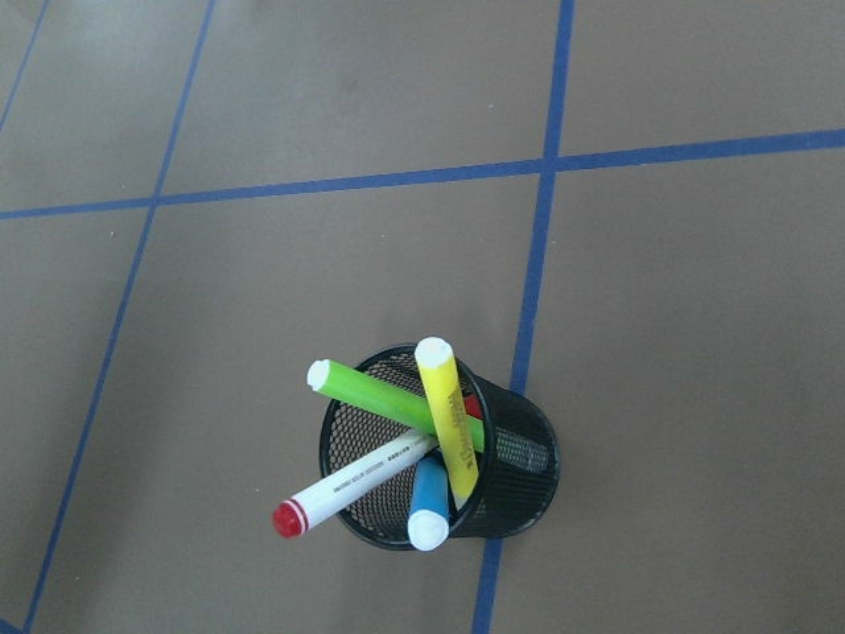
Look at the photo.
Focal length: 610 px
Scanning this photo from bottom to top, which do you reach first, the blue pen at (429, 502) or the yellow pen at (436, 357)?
The blue pen
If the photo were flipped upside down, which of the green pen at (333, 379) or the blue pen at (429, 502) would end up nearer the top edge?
The blue pen
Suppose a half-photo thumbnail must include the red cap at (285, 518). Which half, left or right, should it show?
Left
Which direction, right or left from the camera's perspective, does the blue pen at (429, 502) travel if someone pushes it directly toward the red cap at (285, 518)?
Left
